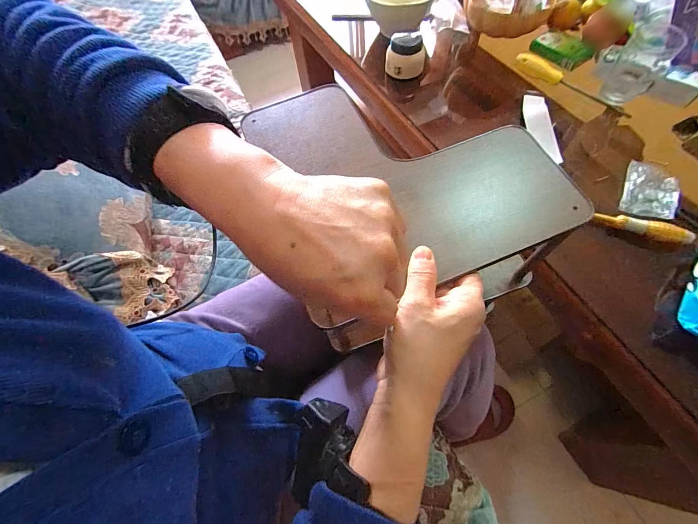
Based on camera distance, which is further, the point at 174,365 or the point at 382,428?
the point at 174,365

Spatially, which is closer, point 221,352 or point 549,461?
point 221,352

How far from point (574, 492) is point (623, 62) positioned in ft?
3.031

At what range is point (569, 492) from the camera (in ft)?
2.369

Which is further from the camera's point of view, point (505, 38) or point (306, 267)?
point (505, 38)

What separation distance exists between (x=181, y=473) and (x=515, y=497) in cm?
86.1

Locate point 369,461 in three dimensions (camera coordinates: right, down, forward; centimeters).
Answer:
(1.3, 12.9, 20.2)

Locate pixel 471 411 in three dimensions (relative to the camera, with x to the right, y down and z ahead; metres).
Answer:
(0.187, 0.228, 0.476)

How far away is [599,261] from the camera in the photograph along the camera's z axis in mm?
516

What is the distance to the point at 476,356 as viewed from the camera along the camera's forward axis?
0.377 meters

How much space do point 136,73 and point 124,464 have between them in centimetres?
23.4

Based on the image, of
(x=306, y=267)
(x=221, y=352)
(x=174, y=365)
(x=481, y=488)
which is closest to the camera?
(x=306, y=267)

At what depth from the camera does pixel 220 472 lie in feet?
0.877

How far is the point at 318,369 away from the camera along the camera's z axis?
40.6 cm

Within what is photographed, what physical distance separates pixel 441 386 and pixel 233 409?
0.666ft

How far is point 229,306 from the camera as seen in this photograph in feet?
1.435

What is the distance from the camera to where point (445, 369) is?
0.213m

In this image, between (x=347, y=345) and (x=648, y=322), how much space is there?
0.461 m

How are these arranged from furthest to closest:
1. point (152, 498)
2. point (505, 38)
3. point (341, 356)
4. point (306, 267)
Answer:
1. point (505, 38)
2. point (341, 356)
3. point (152, 498)
4. point (306, 267)

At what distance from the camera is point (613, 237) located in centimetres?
50.0

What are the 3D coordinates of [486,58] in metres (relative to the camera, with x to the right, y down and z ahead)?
(0.349, -0.516, 0.794)

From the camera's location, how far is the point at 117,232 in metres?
0.569

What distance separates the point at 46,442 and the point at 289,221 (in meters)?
0.168
